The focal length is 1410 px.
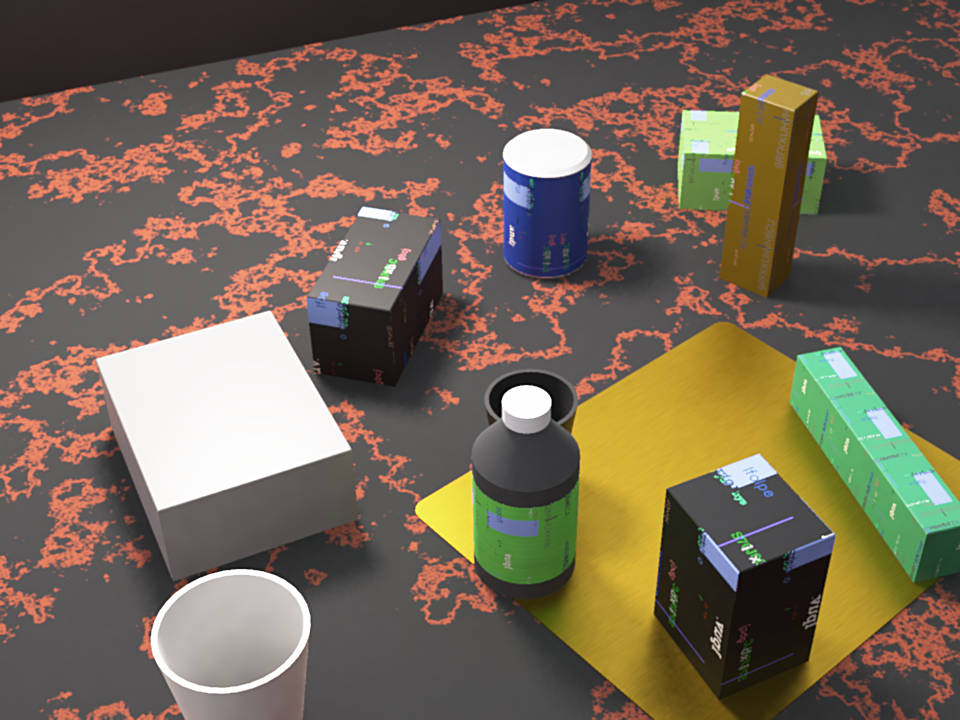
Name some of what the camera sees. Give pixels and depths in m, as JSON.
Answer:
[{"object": "bottle", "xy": [525, 499], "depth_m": 0.882}, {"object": "cup", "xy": [235, 647], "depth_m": 0.862}]

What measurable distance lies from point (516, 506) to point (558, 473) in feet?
0.11

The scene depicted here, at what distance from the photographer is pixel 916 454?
97.6 centimetres

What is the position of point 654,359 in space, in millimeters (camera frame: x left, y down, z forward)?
(-141, 0, 1137)

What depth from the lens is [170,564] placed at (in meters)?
0.95

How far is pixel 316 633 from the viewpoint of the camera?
92.2 cm

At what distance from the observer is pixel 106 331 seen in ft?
3.85

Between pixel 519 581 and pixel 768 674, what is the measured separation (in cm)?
17.0

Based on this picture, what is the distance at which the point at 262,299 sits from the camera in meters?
1.21

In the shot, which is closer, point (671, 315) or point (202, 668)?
point (202, 668)

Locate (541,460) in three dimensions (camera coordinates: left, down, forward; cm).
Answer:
(-3.8, 6.3, 87.8)

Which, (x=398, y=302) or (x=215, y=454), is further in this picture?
(x=398, y=302)

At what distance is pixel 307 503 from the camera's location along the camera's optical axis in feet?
3.18

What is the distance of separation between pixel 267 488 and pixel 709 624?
30.5 cm

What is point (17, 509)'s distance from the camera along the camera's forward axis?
39.90 inches

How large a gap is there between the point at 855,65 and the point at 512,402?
2.706ft

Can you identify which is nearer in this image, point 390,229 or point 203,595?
point 203,595

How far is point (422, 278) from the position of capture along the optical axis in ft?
3.73
